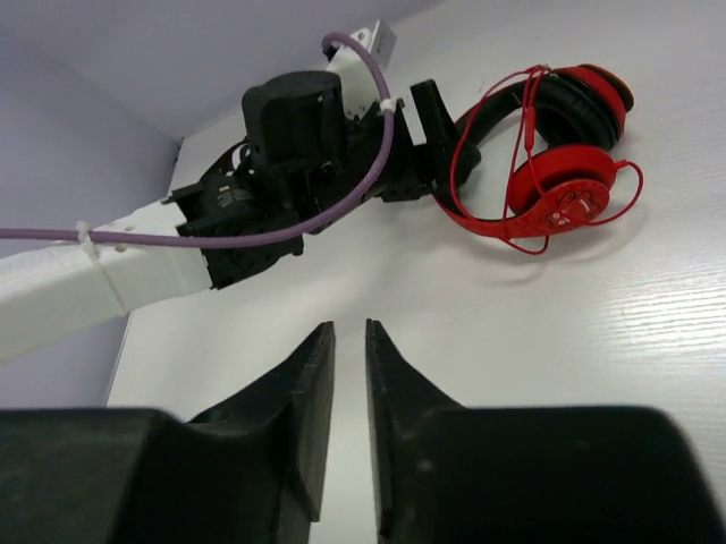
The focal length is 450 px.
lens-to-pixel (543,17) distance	0.513 m
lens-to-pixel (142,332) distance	0.746 m
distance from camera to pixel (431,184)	0.415 m
